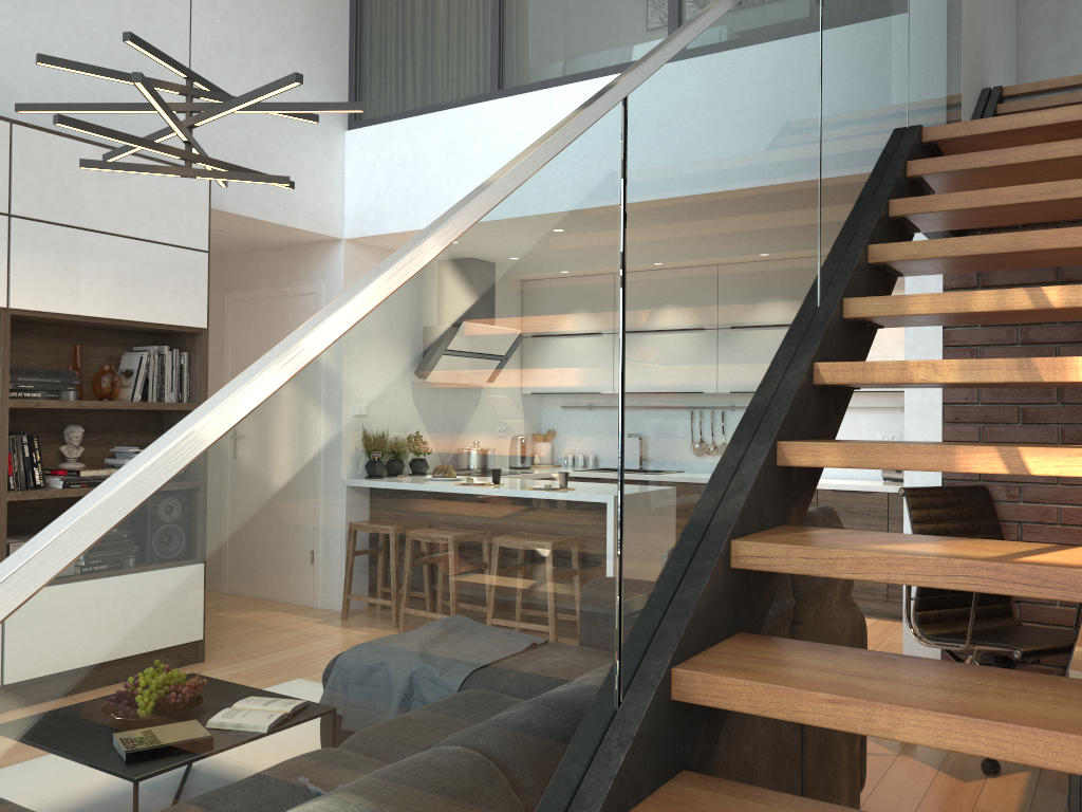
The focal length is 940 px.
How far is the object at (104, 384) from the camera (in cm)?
445.8
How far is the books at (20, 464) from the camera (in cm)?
414.5
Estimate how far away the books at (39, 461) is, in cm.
421.1
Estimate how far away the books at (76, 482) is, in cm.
435.9
